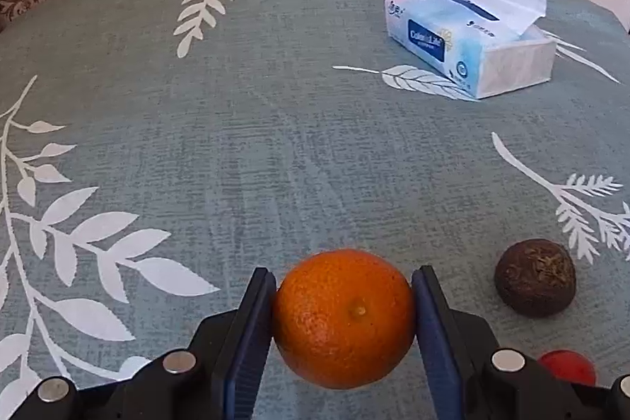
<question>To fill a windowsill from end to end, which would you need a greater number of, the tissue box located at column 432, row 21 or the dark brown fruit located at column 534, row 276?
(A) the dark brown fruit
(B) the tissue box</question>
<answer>(A) the dark brown fruit</answer>
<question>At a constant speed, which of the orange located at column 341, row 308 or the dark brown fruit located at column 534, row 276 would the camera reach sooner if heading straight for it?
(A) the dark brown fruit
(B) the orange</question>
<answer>(B) the orange</answer>
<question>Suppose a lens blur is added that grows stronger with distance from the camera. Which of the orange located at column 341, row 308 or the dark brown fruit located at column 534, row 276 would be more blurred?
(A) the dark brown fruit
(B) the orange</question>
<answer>(A) the dark brown fruit</answer>
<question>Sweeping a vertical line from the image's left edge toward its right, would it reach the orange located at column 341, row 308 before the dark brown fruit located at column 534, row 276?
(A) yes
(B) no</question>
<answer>(A) yes</answer>
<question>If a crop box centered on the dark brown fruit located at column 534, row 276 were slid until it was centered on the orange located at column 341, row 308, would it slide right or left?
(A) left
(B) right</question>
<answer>(A) left</answer>
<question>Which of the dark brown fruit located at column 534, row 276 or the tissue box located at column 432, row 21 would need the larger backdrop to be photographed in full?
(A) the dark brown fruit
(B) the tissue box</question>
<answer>(B) the tissue box</answer>
